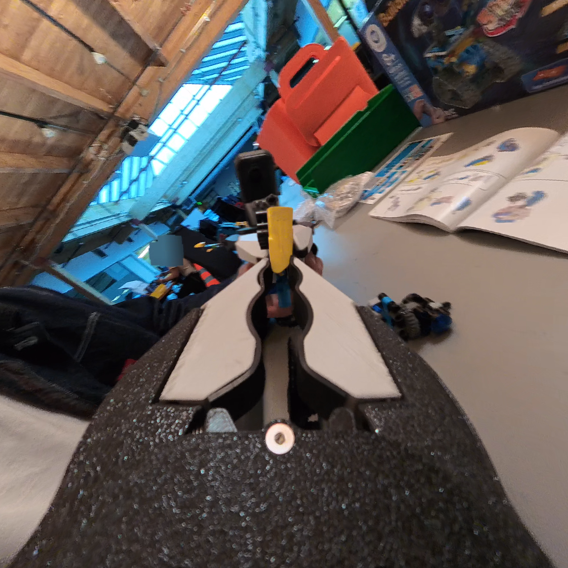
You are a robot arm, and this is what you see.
How long would a straight line from the spot at pixel 288,139 to the spot at pixel 563,9 be? (Unit: cm)
It comes to 59 cm.
I need the actual distance from the spot at pixel 67,84 to the spot at pixel 418,453, not the on-screen one. (Unit: cm)
Estimated: 509 cm.
Compare the depth of the spot at pixel 316,75 and the spot at pixel 67,84; which is closer to the camera?
The spot at pixel 316,75, by the look of it.
So how far is the spot at pixel 252,329 from the spot at pixel 316,75? (Unit: cm)
I get 84 cm.
camera to the spot at pixel 418,453 distance pls
(Unit: cm)
Depth: 5 cm.
Could you check if the spot at pixel 288,139 is closer to the camera than 40 cm?
No
How much distance separates the camera from the spot at pixel 252,329? (Unit: cm)
The camera is 9 cm from the spot at pixel 252,329.
